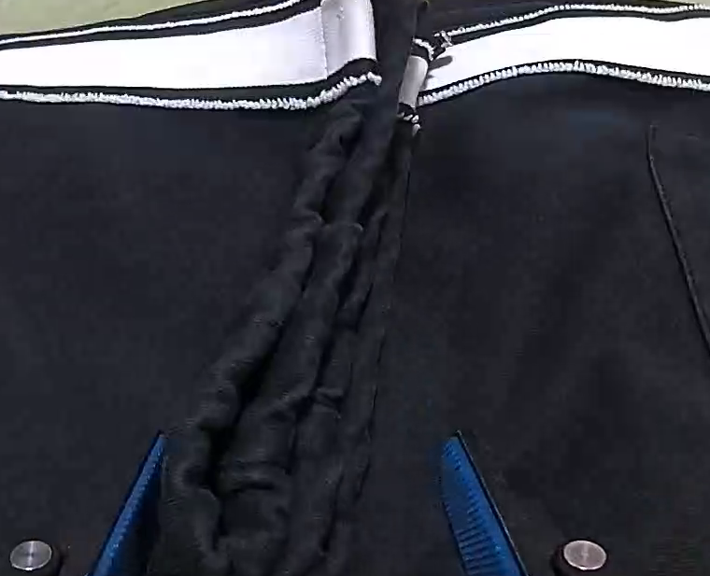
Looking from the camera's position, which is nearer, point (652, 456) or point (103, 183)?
point (652, 456)

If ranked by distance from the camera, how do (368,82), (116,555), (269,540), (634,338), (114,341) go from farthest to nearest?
(368,82)
(114,341)
(634,338)
(269,540)
(116,555)

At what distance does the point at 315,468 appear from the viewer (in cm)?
12.0

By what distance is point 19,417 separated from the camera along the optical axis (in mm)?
139

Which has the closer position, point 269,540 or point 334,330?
point 269,540

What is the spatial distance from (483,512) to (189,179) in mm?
140

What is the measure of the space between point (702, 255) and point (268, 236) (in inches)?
4.95

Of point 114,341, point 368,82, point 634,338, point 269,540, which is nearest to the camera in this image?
point 269,540

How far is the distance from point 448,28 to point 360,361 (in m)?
0.15

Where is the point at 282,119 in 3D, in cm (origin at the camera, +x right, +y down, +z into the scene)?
(-2.3, -5.6, 18.3)

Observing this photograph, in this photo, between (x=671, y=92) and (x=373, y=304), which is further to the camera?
(x=671, y=92)

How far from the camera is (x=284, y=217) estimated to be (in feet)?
0.53

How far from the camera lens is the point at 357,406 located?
5.16 inches

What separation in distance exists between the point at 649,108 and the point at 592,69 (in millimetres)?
27

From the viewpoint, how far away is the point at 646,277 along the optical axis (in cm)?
14.2

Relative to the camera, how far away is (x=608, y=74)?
193mm

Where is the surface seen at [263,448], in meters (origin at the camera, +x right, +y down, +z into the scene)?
(-0.019, 0.035, 0.120)

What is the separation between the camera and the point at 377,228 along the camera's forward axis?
160mm

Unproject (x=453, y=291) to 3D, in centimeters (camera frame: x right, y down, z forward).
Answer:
(2.6, 0.1, 15.1)

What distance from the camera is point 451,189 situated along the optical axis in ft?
0.56

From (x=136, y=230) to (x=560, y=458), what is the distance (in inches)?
5.49

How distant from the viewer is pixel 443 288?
15.2cm

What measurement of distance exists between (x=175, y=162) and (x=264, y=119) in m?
0.03
